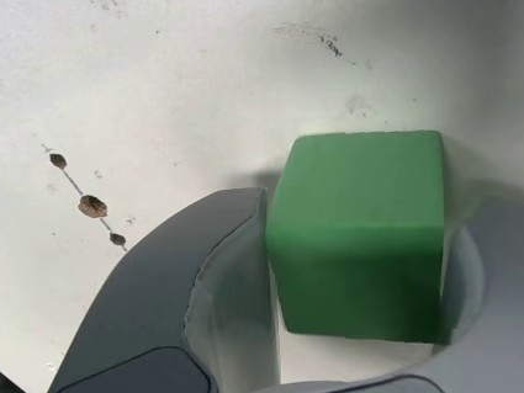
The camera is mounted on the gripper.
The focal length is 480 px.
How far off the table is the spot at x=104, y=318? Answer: 76 millimeters
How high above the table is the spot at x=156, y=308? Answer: 72 millimeters
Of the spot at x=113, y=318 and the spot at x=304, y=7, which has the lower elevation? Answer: The spot at x=304, y=7
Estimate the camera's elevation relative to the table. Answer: 120 millimeters
